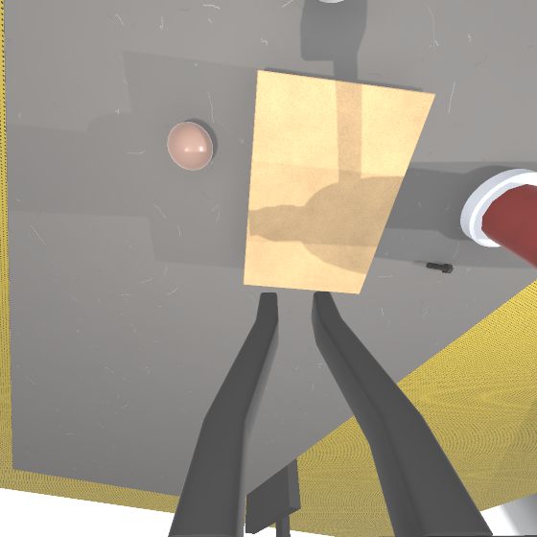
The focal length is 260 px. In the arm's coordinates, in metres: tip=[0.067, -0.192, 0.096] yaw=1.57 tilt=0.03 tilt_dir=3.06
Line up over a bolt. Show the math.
Bolt: at (442, 268)
Spot straight below the gripper: (282, 216)
Error right in the image ≈ 0.219 m
Error up in the image ≈ -0.096 m
Image right, in the arm's axes = (cos(yaw), sin(yaw)) = (cos(1.57), sin(1.57)) = (0.001, 1.000)
Image up, in the arm's axes = (-sin(yaw), cos(yaw)) = (-1.000, 0.001)
Move = error right × image right + error up × image up = 0.219 × (0.001, 1.000) + (-0.096) × (-1.000, 0.001) = (0.096, 0.219) m
Goal = tip + move = (0.067, -0.192) + (0.096, 0.219) = (0.163, 0.027) m
Distance to move = √(0.096² + 0.219²) = 0.239 m
Lined up before the move (within 0.02 m)? 0.239 ≥ 0.02, so no
